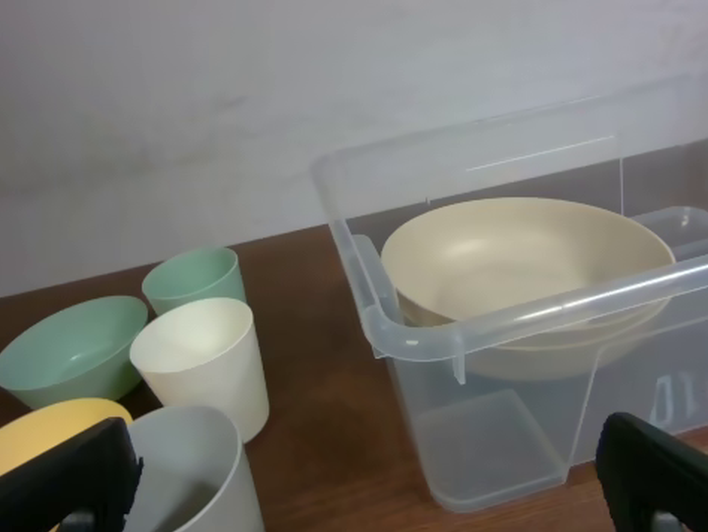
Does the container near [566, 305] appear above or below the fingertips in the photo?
Above.
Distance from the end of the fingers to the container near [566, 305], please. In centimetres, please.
Around 11.3 cm.
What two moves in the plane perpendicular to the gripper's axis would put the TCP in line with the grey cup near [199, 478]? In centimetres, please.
Left 9.1 cm, down 14.0 cm.
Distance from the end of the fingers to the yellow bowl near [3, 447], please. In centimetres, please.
Around 32.3 cm.
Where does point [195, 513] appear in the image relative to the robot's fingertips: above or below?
Below.
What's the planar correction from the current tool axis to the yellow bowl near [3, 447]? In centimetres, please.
Left 23.4 cm, down 16.3 cm.
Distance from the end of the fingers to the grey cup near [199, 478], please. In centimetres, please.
Around 20.1 cm.
